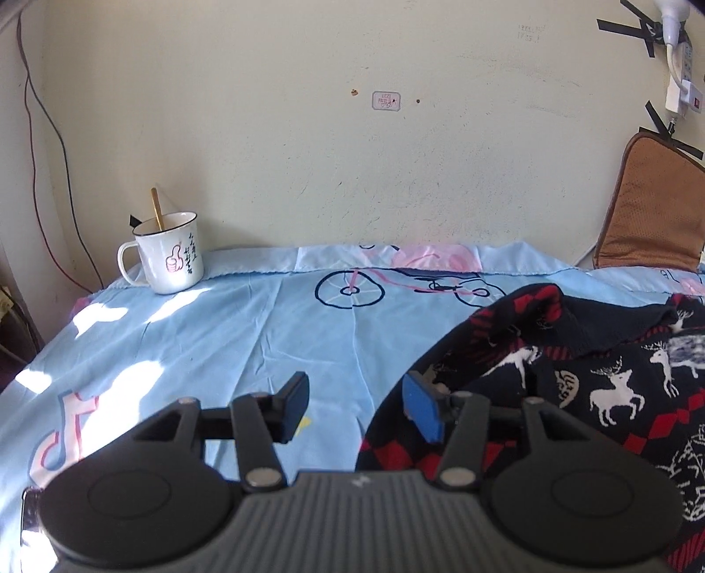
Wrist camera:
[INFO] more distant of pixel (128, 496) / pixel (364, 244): pixel (364, 244)
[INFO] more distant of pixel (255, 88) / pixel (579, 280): pixel (579, 280)
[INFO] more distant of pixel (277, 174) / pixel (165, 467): pixel (277, 174)
